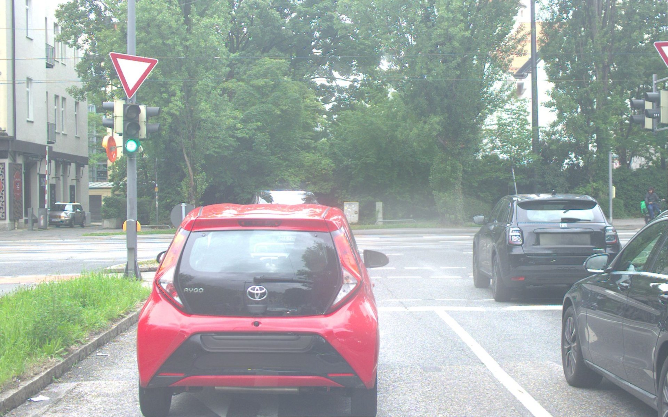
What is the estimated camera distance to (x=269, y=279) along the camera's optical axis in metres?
8.40

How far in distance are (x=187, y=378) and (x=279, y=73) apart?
5274 centimetres

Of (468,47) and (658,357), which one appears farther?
(468,47)

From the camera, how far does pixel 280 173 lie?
62544 millimetres

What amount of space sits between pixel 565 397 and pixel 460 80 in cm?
4083

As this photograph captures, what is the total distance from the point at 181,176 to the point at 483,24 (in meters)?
16.8

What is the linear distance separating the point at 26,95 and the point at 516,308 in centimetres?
4744

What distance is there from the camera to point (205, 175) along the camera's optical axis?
52294 millimetres

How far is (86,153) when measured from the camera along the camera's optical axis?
76873mm

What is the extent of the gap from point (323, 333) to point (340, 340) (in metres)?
0.12

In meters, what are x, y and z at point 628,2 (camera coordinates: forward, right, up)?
(56.80, 14.15, 9.56)

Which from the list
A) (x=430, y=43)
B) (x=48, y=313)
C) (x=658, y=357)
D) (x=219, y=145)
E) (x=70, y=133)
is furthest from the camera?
(x=70, y=133)

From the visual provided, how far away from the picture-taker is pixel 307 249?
7.58m

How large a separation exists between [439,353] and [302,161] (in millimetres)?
47354

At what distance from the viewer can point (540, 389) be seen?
9485 mm

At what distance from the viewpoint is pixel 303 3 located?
220 feet

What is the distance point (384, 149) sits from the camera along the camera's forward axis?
5828 centimetres

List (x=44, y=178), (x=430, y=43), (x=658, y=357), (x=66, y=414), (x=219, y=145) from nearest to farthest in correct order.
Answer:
1. (x=658, y=357)
2. (x=66, y=414)
3. (x=430, y=43)
4. (x=219, y=145)
5. (x=44, y=178)

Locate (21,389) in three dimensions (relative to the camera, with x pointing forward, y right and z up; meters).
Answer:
(8.56, -2.23, -1.32)

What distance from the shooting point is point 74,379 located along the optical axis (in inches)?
384

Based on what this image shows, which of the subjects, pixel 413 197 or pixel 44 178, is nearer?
pixel 413 197

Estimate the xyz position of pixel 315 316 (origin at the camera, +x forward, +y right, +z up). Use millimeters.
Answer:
(7487, -105, -702)

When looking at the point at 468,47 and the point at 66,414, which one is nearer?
the point at 66,414
